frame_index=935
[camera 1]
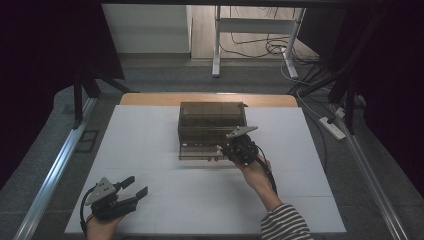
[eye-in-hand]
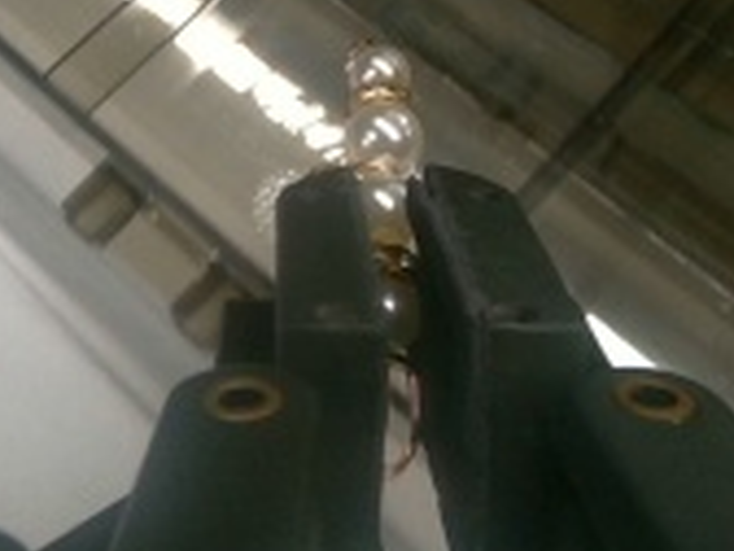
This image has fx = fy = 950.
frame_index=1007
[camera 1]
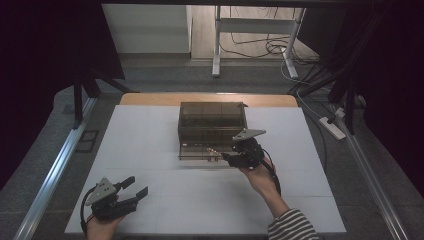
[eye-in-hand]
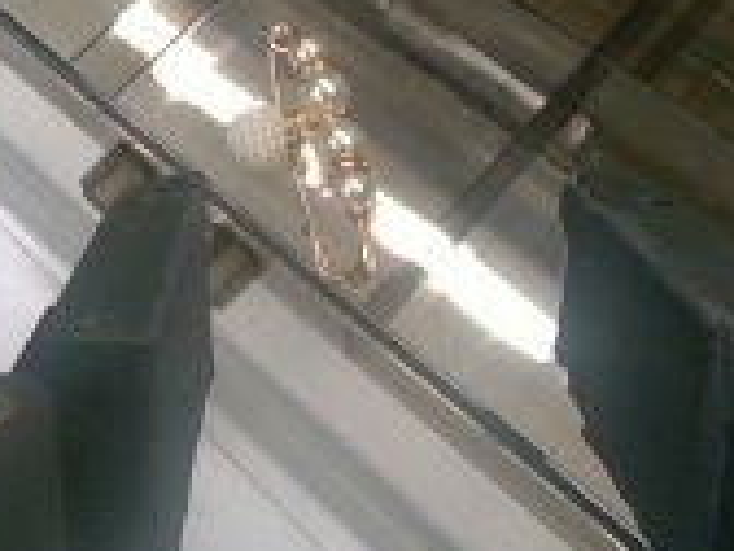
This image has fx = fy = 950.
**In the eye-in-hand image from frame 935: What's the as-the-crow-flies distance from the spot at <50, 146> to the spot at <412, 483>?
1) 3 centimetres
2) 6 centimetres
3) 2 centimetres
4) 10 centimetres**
4) 10 centimetres

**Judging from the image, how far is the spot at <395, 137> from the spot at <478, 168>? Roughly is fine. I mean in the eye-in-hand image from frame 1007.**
2 centimetres.

